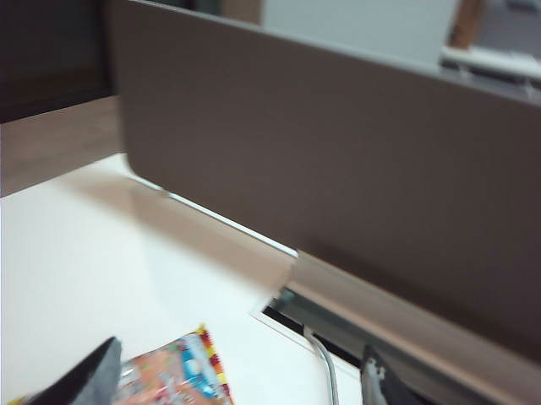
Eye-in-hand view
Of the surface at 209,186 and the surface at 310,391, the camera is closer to the surface at 310,391.
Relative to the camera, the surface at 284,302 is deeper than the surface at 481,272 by 9 centimeters.
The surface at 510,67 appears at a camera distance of 206 centimeters.
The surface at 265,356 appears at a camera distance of 49 centimeters.
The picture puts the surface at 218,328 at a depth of 52 centimeters.
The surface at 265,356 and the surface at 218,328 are 7 centimeters apart.
